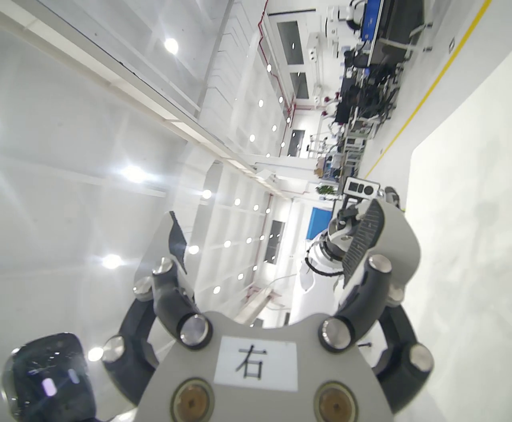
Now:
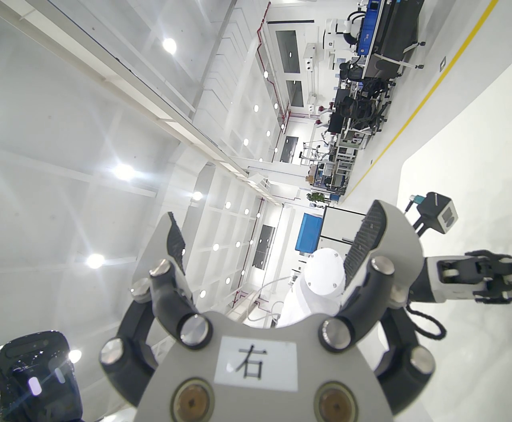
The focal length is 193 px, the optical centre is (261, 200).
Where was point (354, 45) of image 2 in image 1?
[358, 32]
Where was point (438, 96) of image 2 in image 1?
[448, 79]
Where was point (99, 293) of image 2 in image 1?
[117, 292]
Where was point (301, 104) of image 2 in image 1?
[306, 96]
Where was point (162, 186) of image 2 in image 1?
[172, 186]
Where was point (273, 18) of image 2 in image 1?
[274, 10]
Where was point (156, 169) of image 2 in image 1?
[165, 170]
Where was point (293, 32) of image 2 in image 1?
[295, 22]
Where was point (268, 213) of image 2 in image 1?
[277, 208]
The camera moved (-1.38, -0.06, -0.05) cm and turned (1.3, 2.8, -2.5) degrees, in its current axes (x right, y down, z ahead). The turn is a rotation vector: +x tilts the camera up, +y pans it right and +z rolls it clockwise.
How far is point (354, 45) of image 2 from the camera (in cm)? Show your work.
Same point in image 1: (358, 32)
Lens distortion: too large to triangulate
Depth ≈ 330.1 cm
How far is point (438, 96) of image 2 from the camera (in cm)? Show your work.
Same point in image 1: (448, 79)
Lens distortion: too large to triangulate
Depth ≈ 194.4 cm
